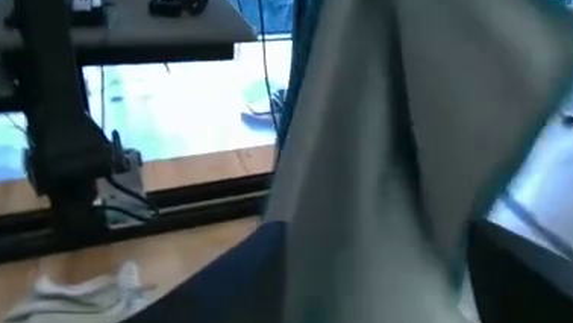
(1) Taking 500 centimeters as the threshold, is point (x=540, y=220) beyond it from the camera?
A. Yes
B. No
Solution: B
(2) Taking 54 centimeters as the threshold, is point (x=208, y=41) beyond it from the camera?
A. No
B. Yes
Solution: B
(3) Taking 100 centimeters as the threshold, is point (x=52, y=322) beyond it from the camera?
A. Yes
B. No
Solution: B
